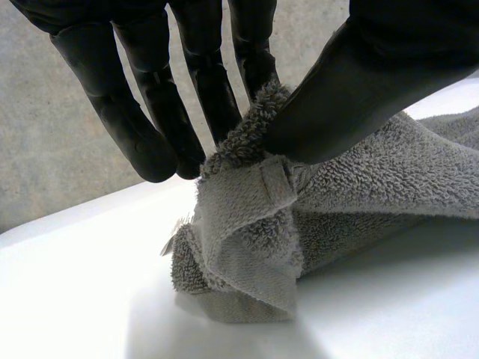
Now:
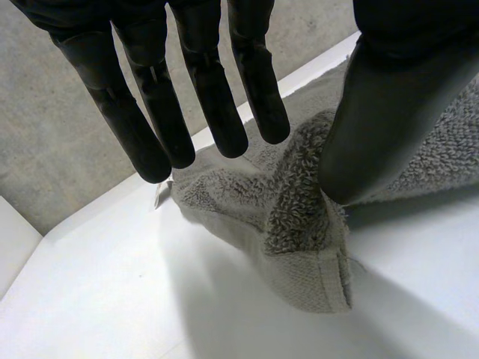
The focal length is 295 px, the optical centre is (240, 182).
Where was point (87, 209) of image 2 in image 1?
[48, 220]
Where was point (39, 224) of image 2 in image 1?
out of view
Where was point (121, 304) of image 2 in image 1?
[20, 342]
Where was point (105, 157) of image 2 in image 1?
[81, 173]
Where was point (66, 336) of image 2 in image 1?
out of view
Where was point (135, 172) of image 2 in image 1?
[107, 194]
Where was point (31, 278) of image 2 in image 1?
out of view
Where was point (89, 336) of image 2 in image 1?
out of view
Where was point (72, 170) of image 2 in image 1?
[45, 178]
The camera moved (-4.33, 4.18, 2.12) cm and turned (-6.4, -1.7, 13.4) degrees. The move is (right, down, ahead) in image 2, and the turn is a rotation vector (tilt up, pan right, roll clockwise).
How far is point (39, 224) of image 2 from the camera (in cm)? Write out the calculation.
Same point in image 1: out of view, so can't triangulate
Depth by eye ≈ 61.2 cm
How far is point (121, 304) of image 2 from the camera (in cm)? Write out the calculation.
Same point in image 1: (20, 342)
Lens distortion: small
With the camera's turn undone = (20, 342) rotated by (6.4, 1.7, -13.4) degrees = (81, 340)
Disparity in x = 81 − 121 = -40 px
Pixels from centre = 81 − 240 = -159 px
Depth = (focal length × move right − pixels from centre × move ahead) ÷ disparity = (295 × (-4.33) − (-159) × 2.12) ÷ (-40) = (-1277.35 − (-337.08)) ÷ (-40) = -940.27 ÷ (-40) = 23.5 cm
